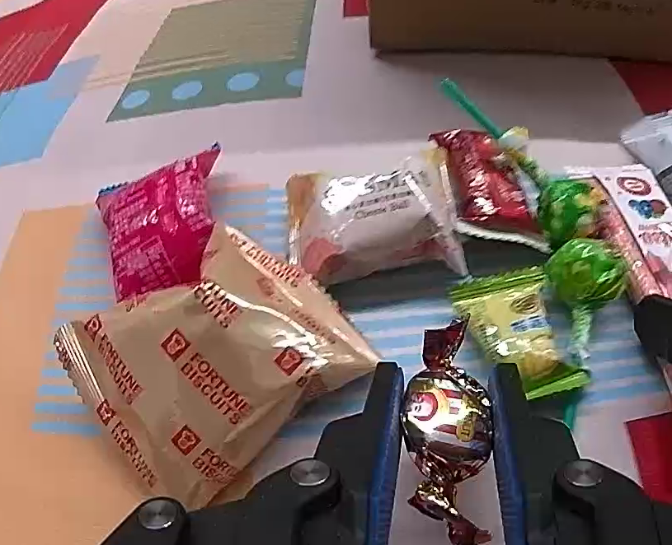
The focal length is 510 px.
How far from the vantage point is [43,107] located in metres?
0.26

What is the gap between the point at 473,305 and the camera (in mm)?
151

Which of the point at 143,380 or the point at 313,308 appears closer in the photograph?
the point at 143,380

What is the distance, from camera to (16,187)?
8.80 inches

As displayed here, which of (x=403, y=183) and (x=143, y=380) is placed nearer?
(x=143, y=380)

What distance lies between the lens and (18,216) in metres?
0.21

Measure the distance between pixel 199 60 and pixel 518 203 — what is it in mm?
201

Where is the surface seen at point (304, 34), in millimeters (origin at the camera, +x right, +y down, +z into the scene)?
(-23, -135, 269)

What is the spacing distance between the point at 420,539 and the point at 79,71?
1.043 feet

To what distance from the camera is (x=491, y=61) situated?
0.787 feet

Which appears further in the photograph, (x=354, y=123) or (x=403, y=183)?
(x=354, y=123)

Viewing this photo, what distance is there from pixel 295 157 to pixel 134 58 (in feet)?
0.51

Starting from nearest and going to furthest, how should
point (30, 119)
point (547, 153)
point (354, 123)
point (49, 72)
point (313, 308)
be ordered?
point (313, 308), point (547, 153), point (354, 123), point (30, 119), point (49, 72)

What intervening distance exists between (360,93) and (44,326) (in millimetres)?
174

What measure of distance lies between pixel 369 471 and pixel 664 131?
19.5cm

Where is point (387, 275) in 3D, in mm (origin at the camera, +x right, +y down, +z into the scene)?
(17, 1, 171)

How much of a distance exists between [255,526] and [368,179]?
116 millimetres

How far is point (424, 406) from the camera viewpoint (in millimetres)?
108

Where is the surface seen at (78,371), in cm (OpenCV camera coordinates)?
(-7.8, 2.9, 13.6)

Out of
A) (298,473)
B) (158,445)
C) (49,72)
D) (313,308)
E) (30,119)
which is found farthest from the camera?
(49,72)

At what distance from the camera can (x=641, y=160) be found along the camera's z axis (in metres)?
0.19

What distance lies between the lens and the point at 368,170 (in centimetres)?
20.0

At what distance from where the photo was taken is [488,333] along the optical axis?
142mm
